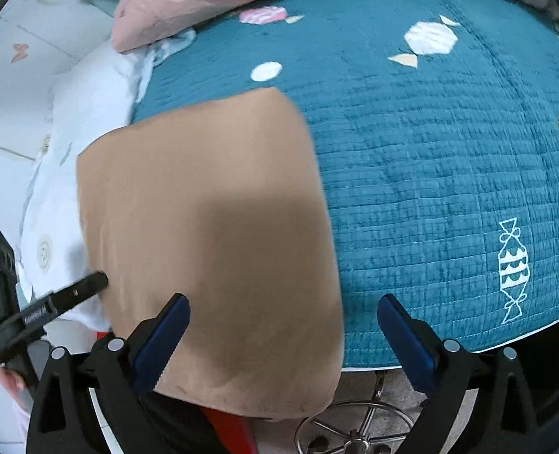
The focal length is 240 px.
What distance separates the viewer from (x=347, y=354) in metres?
0.17

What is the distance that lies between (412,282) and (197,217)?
17.0cm

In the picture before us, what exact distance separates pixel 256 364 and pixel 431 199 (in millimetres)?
187

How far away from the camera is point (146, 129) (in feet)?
0.56

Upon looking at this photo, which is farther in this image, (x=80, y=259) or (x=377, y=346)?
(x=80, y=259)

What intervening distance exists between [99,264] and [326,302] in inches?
7.79

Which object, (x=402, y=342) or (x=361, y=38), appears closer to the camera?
(x=402, y=342)

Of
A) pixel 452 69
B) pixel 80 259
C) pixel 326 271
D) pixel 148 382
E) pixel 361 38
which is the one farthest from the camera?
pixel 80 259

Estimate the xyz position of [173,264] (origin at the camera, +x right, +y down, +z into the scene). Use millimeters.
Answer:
(-76, 27, 156)

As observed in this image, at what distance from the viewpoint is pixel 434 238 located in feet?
0.54

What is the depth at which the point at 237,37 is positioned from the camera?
0.30 m

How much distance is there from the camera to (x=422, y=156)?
6.97 inches

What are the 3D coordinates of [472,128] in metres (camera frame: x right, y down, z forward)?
(0.187, -0.097, 0.158)

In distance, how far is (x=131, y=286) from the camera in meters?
0.16

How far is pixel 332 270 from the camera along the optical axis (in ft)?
0.49

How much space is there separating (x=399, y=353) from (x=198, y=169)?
163mm

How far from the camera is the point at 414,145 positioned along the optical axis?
181 mm

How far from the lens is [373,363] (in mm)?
165

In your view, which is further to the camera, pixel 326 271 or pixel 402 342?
pixel 326 271

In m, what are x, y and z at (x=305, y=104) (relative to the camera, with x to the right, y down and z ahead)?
(0.027, -0.132, 0.230)

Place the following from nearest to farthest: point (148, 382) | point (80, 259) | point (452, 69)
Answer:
point (148, 382) < point (452, 69) < point (80, 259)

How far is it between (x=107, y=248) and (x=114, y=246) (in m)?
0.01

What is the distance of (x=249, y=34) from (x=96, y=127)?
32.1cm
